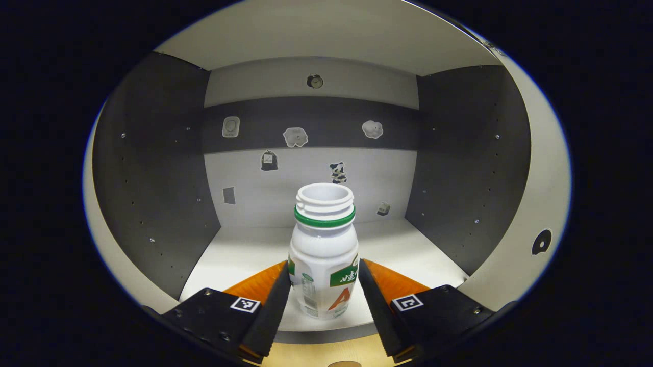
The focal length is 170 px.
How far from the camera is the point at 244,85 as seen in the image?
24.5 centimetres

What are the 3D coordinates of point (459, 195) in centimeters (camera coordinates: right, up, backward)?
(24.8, -2.2, -23.0)

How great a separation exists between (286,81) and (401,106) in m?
0.262

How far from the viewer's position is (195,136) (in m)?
0.234

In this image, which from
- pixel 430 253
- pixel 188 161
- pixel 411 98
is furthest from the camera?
pixel 411 98

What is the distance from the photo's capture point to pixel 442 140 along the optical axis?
0.866 feet

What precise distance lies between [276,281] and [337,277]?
0.045 m

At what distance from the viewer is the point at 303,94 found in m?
0.277

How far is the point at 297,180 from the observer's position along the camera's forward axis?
33.9cm

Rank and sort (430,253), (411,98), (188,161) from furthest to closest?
1. (411,98)
2. (430,253)
3. (188,161)

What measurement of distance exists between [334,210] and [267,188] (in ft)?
0.924

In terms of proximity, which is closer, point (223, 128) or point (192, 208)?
point (192, 208)

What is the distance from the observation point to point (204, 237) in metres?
0.261

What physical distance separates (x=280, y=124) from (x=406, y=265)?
0.391 meters

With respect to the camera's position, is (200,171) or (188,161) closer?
(188,161)

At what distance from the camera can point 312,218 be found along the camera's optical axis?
8.6 cm

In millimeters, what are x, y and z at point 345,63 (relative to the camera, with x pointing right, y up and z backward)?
(42, 303, -259)

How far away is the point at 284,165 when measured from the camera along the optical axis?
324mm

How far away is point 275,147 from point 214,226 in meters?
0.260

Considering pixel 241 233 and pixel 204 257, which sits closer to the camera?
pixel 204 257

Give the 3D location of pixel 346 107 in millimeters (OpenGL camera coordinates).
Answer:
(40, 183, -299)

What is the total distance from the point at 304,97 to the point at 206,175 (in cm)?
28.8

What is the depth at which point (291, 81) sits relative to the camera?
26.2 cm
